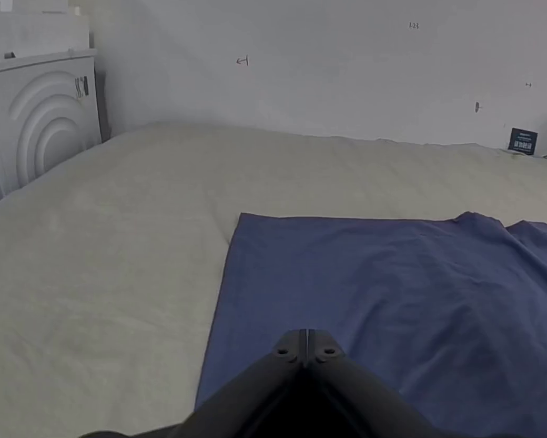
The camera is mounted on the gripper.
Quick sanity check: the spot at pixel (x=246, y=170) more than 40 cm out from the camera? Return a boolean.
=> true
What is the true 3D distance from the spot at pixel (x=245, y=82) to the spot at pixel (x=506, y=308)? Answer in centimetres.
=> ~107.4 cm
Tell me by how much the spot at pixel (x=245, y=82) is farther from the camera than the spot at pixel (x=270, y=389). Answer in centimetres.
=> ~98.4 cm
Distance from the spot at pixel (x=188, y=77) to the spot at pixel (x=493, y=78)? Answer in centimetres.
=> ~126.2 cm
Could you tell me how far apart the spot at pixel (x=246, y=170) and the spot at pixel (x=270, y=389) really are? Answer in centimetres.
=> ~62.9 cm
